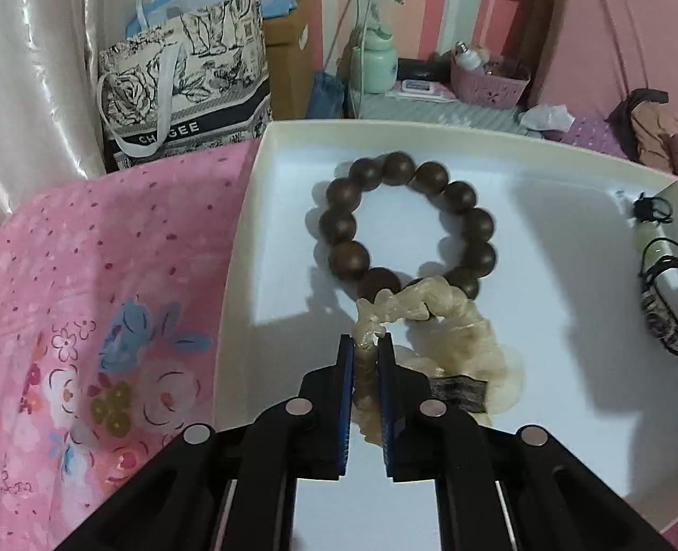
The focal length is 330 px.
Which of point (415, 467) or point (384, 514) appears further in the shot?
point (384, 514)

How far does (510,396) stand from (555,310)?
0.066 m

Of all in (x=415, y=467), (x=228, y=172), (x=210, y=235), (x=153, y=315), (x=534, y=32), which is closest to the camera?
(x=415, y=467)

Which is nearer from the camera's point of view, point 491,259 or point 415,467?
point 415,467

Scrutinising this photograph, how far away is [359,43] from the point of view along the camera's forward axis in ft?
2.013

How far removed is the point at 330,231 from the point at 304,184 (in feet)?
0.148

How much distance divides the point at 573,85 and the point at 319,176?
80.3 cm

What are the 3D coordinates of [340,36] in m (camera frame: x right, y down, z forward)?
(-0.007, -0.578, 0.649)

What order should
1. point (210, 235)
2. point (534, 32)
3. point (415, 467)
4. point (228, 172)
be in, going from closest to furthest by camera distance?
point (415, 467) < point (210, 235) < point (228, 172) < point (534, 32)

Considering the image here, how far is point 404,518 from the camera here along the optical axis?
11.2 centimetres

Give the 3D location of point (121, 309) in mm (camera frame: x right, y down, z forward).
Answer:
(-109, 18, 138)

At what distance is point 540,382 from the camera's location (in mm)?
135

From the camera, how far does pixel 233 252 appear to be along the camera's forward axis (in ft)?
0.425

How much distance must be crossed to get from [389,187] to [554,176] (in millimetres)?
120

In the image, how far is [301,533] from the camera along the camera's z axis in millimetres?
110

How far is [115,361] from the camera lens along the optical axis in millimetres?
123

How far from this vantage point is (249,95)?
383 millimetres

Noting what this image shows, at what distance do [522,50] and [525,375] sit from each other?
2.883 feet

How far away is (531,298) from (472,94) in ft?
2.348

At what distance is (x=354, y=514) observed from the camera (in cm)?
11.4

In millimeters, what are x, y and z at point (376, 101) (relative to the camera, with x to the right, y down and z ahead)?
(82, -403, 687)

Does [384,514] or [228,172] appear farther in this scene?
[228,172]

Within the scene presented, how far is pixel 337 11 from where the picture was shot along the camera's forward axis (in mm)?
585
